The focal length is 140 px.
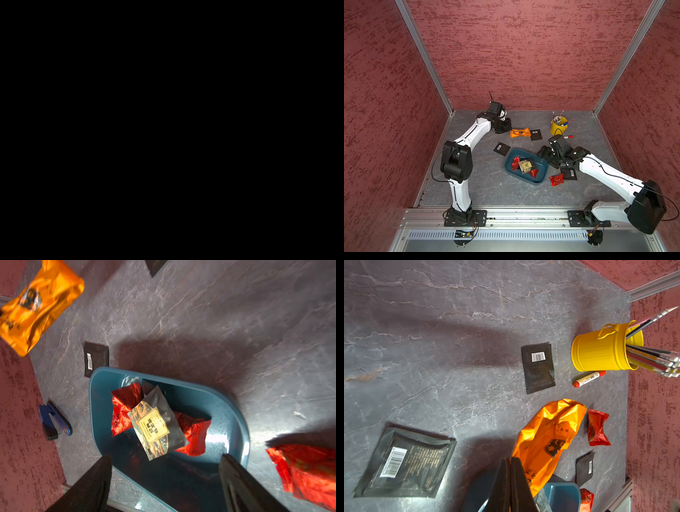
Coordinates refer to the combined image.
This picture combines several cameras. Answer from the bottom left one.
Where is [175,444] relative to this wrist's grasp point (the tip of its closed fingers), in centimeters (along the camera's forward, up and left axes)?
(9.1, -2.2, -1.2)

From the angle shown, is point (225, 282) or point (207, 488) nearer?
point (225, 282)

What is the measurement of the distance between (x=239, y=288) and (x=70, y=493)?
22.4 centimetres

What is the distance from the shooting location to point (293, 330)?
0.493 ft

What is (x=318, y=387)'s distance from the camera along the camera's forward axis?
0.149m

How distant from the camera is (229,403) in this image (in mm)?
133

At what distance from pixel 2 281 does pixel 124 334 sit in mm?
595

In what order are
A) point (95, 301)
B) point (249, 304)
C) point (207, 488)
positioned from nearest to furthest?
point (249, 304), point (207, 488), point (95, 301)

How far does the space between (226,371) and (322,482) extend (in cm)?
12.8

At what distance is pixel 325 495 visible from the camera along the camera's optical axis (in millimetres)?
129

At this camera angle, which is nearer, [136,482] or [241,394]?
[241,394]

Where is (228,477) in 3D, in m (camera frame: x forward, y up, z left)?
(0.085, -0.051, -0.035)

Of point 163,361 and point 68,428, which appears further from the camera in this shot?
point 68,428

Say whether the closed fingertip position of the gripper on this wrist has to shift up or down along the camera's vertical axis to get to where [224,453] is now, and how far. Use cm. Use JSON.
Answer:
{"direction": "down", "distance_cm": 4.2}

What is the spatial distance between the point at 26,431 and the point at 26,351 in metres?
0.565

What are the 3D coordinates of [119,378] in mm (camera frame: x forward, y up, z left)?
(275, 13, 96)

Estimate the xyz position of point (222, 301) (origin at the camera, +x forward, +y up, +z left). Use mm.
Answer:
(178, 98, -68)

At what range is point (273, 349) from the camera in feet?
0.530

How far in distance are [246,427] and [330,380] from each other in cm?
9.9

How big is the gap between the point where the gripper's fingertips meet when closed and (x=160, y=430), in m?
0.100

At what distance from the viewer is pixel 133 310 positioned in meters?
0.248

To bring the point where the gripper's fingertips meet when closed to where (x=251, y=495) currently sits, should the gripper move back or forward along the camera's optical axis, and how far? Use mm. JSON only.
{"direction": "back", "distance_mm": 31}

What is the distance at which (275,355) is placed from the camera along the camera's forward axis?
16.2cm

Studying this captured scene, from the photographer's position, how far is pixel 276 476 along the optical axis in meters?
0.183

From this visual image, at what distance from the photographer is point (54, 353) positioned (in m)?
0.429

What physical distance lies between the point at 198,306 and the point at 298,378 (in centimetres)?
14.1

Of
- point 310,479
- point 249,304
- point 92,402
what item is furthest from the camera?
point 92,402
